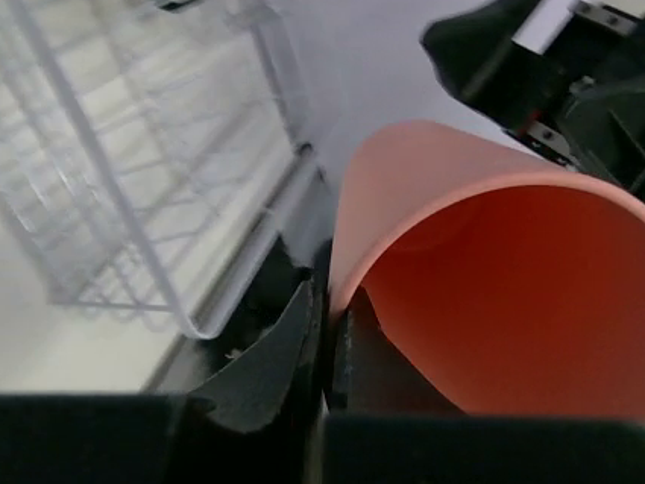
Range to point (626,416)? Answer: 14.3 cm
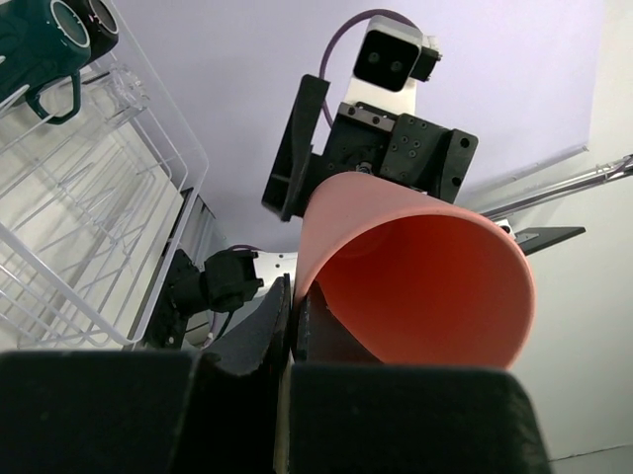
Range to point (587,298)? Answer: 127.6 cm
